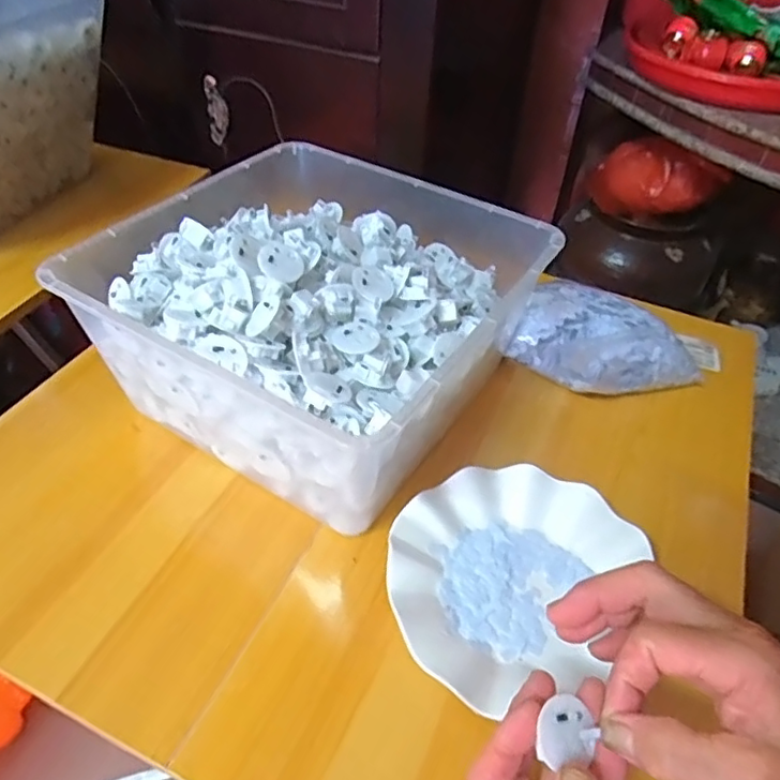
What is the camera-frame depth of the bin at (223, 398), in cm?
52.1
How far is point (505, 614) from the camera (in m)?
0.42
